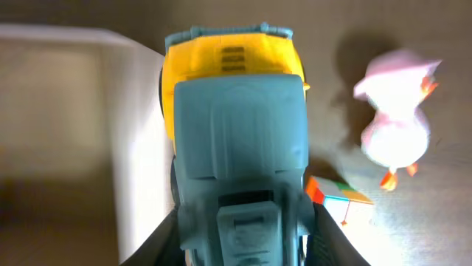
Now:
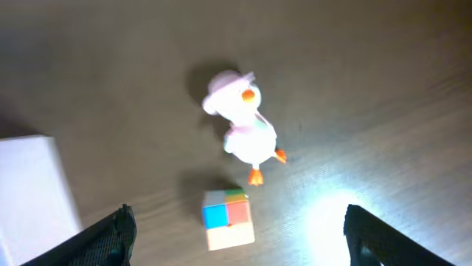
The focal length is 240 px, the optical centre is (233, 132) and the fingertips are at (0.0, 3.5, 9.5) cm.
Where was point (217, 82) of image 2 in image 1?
[388, 60]
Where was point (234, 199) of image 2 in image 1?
[355, 196]
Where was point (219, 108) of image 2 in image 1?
[374, 92]
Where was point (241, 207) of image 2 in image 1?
[363, 208]
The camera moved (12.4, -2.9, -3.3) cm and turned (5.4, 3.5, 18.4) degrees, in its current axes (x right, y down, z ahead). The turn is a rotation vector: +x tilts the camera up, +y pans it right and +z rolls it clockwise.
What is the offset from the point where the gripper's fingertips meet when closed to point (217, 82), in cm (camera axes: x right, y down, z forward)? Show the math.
In image 1: (388, 60)
Lens distortion: small
With the camera's turn undone = (388, 60) rotated by (-5.4, -3.5, -18.4) degrees = (339, 46)
Disparity in x = 339 - 217 = 122 px
Pixels from centre = 339 - 233 = 106 px
Depth = (focal length * move right - pixels from centre * move ahead) / disparity = (240 * 12.4 - 106 * (-3.3)) / 122 = (2976 - (-349.8)) / 122 = 3325.8 / 122 = 27.3 cm
Right of the camera = (x - centre x) * depth / focal length = (217 - 233) * 27.3 / 240 = -1.8 cm
Down from the camera = (y - centre y) * depth / focal length = (82 - 132) * 27.3 / 240 = -5.7 cm
Offset = (right, down, depth) - fingertips = (-1.8, -5.7, 27.3) - (0.0, 3.5, 9.5) = (-1.8, -9.2, 17.8) cm
Between the fingers? no
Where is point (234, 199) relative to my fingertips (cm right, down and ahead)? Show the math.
In image 1: (355, 196)
Lens distortion: small
With the camera's turn undone = (355, 196) rotated by (-5.4, -3.5, -18.4) degrees = (357, 178)
Disparity in x = 357 - 234 = 123 px
Pixels from centre = 357 - 233 = 124 px
Depth = (focal length * move right - pixels from centre * move ahead) / disparity = (240 * 12.4 - 124 * (-3.3)) / 123 = (2976 - (-409.2)) / 123 = 3385.2 / 123 = 27.5 cm
Right of the camera = (x - centre x) * depth / focal length = (234 - 233) * 27.5 / 240 = 0.1 cm
Down from the camera = (y - centre y) * depth / focal length = (199 - 132) * 27.5 / 240 = 7.7 cm
Offset = (right, down, depth) - fingertips = (0.1, 7.7, 27.5) - (0.0, 3.5, 9.5) = (0.1, 4.2, 18.0) cm
Between the fingers? no
